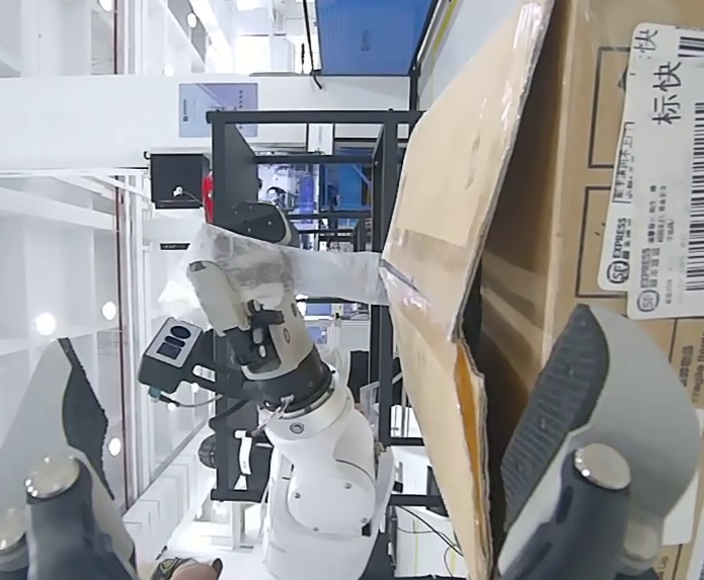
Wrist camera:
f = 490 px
Q1. depth of point column 150, row 138
Tell me briefly.
A1. The depth is 3.790 meters.

Q2. What is the Euclidean distance between point column 656, row 474 and point column 578, row 14? Tell me briefly.
A2. Around 0.120 meters, point to point.

Q3. Who's farther from the camera here, point column 578, row 14 or point column 370, row 92? Tell me briefly.
A3. Point column 370, row 92 lies farther out.

Q4. For this image, determine the depth of point column 606, row 94. Tell me briefly.
A4. Roughly 0.137 meters.

